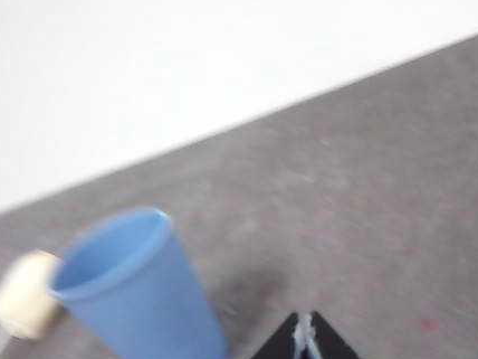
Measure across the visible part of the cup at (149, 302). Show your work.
Real size: about 6.9 cm
Edge pixels: (108, 344), (189, 263)
Size in the image = sqrt((189 - 108)^2 + (344 - 263)^2) = 115 px
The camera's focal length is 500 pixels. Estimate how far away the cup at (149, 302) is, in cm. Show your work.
Depth = focal length * real size / size in the image = 500 * 6.9 / 115 = 30.0 cm
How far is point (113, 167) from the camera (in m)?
0.860
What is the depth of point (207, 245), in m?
0.508
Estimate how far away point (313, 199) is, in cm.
49.8
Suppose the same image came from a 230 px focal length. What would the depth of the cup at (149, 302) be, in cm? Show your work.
Depth = focal length * real size / size in the image = 230 * 6.9 / 115 = 13.8 cm
